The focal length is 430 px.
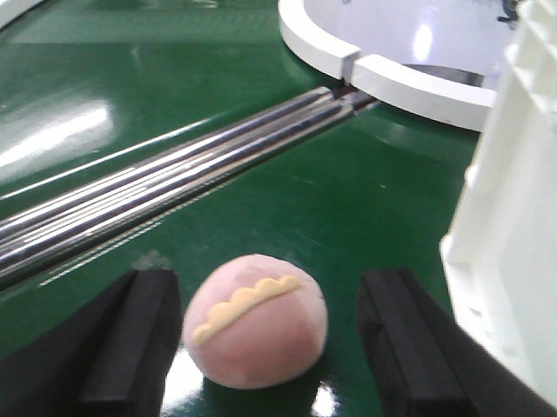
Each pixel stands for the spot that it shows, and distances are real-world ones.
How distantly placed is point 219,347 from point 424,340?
179mm

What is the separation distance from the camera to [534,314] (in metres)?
0.236

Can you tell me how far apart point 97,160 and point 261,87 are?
0.779ft

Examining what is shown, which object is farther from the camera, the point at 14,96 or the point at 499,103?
the point at 14,96

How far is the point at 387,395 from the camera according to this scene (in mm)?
85

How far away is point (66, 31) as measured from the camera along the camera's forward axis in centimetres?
75.5

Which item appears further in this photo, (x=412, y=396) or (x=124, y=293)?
(x=124, y=293)

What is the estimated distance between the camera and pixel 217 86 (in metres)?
0.594

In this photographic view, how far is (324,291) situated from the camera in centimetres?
33.9

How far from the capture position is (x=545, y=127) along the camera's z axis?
0.229 m

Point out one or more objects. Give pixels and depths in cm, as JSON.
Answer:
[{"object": "white curved guard", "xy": [409, 74], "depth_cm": 50.8}, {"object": "yellow crimp", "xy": [243, 302], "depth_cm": 24.4}, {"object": "box wall", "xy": [513, 216], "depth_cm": 26.5}]

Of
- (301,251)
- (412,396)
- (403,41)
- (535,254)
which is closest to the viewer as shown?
(412,396)

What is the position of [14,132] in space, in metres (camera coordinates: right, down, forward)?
(-0.305, -0.071, 0.525)

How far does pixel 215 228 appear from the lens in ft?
1.292

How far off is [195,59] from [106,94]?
148mm

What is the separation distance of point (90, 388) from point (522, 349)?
25.6 cm

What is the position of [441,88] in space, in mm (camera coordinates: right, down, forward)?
(196, -116, 483)

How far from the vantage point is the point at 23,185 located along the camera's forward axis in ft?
1.490
